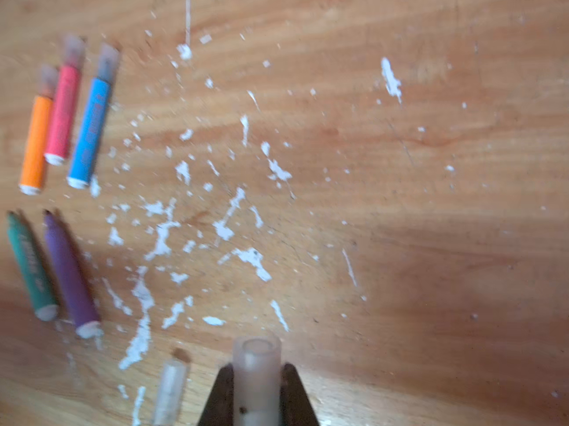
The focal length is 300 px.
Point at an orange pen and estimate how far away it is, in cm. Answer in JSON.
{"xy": [36, 140], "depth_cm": 30.1}
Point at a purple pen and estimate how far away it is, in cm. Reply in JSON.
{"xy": [66, 266], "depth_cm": 24.8}
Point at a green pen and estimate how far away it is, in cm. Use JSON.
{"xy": [22, 240], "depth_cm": 27.7}
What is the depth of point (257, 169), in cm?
21.3
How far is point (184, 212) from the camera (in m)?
0.229
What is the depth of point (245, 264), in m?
0.201
